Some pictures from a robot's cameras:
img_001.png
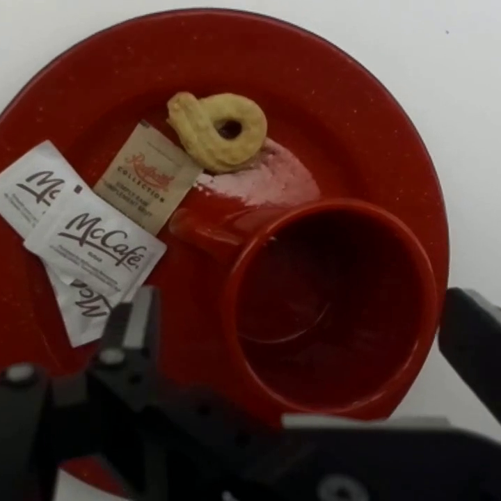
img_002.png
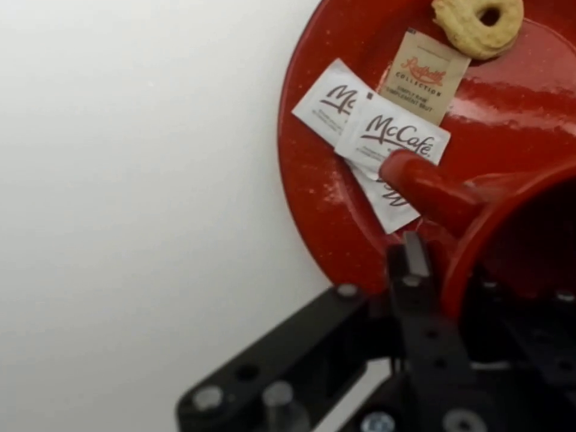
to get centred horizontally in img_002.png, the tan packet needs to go left.
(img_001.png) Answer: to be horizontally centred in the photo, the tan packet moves right.
